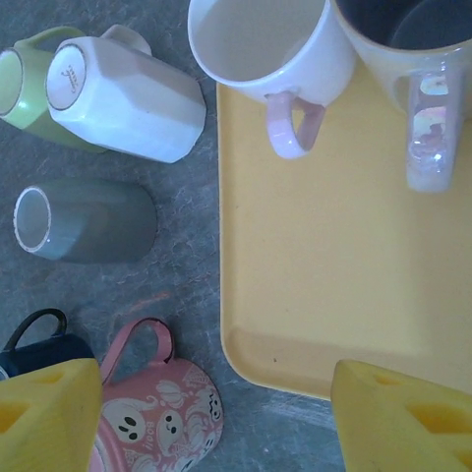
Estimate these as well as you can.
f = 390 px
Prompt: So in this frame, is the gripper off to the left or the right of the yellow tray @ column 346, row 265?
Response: Left.

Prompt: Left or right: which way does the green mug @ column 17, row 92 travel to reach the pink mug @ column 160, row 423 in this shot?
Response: Right.

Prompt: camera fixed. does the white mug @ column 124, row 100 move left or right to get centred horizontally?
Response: Right.

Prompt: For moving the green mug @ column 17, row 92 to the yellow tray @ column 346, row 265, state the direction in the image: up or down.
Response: Down.

